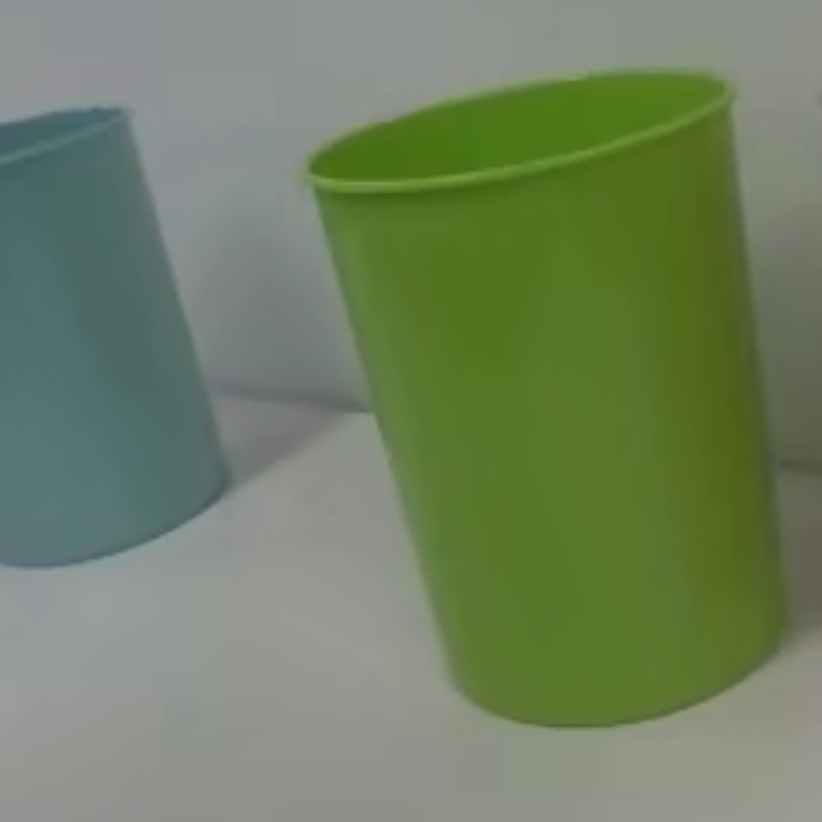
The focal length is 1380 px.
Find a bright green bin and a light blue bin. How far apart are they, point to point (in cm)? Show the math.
Bright green bin: pixel (557, 344), depth: about 44.0 cm
Light blue bin: pixel (40, 306), depth: about 65.7 cm
Gap in the image plane: about 24.8 cm
Depth gap = 65.7 - 44.0 = 21.7 cm
Straight-line distance = sqrt(gap in the image plane^2 + depth gap^2) = sqrt(24.8^2 + 21.7^2) = 33.0 cm
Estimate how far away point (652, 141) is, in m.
0.418
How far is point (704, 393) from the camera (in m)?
0.469
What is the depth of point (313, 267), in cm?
83.9
